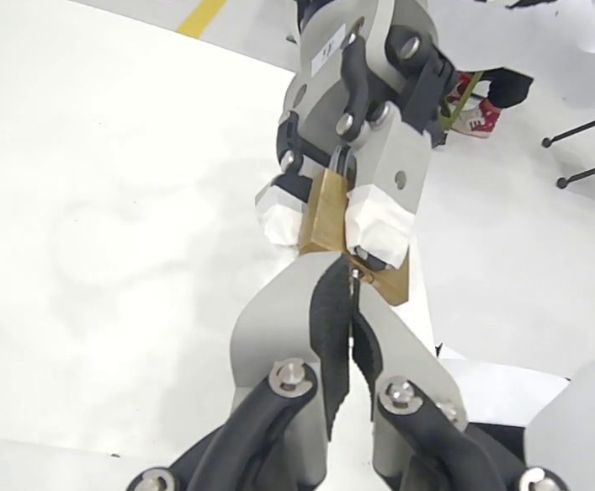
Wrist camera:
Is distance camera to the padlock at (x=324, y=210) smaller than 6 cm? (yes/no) No.
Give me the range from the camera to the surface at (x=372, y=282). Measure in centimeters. About 13.1 cm.
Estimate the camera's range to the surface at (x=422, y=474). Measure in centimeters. About 7.2 cm.
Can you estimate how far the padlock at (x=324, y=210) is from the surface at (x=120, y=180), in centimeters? About 32.6 cm.
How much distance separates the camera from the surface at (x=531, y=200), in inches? About 76.7 in.
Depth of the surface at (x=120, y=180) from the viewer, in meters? About 0.404 m.
